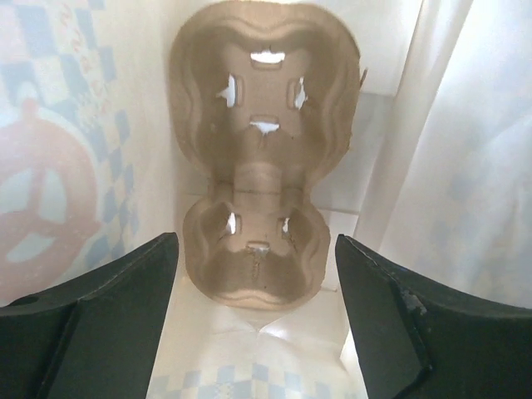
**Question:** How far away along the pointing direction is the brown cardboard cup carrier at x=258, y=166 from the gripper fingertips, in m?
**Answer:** About 0.072 m.

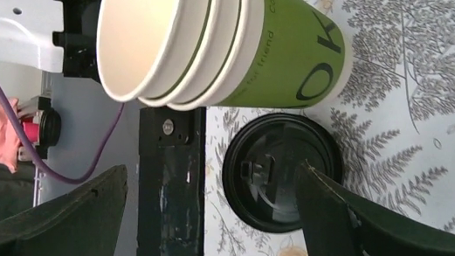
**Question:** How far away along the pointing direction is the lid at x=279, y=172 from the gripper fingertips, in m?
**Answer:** About 0.070 m.

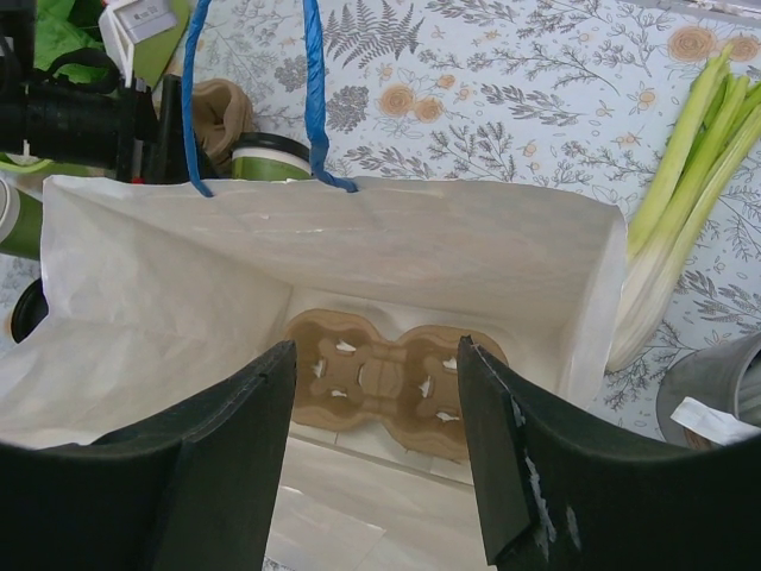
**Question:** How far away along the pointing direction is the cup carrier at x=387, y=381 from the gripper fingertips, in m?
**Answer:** About 0.122 m.

